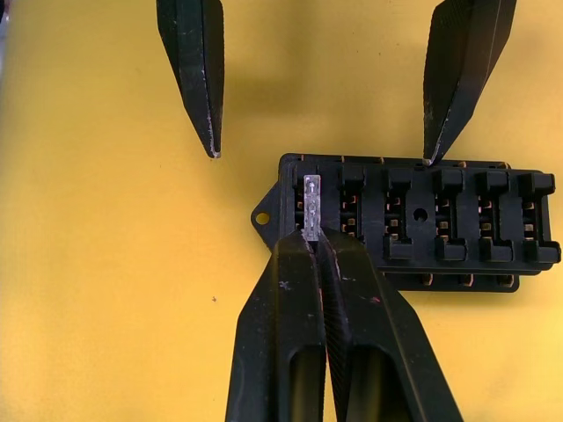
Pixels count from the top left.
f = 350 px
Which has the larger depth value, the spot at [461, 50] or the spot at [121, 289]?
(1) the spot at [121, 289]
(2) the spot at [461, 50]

(1)

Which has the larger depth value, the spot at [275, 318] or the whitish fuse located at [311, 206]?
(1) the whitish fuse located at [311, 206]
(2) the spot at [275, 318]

(1)

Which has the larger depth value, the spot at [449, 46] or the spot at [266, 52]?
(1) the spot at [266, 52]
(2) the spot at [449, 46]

(1)

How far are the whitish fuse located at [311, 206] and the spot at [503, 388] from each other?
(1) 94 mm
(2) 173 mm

(1)

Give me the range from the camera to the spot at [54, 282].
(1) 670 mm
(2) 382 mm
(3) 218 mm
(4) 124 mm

(4)

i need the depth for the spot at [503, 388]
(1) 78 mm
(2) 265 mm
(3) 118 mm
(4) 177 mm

(3)

